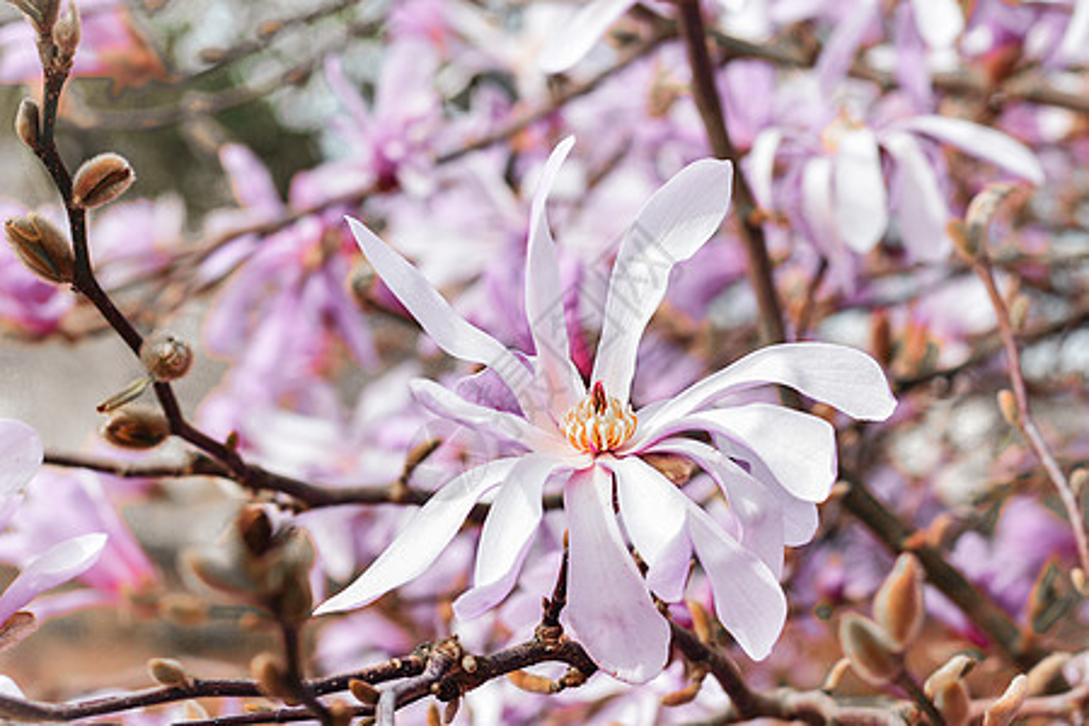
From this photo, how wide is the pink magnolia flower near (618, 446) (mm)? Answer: 109 mm
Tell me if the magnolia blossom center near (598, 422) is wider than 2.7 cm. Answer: no
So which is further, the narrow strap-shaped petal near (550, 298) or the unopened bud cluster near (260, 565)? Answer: the narrow strap-shaped petal
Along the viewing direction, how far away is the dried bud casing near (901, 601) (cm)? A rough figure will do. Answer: 34 cm
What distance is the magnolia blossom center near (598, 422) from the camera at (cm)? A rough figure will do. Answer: 37 cm
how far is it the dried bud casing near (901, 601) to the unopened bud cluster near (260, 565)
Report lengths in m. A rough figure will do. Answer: 0.13 m
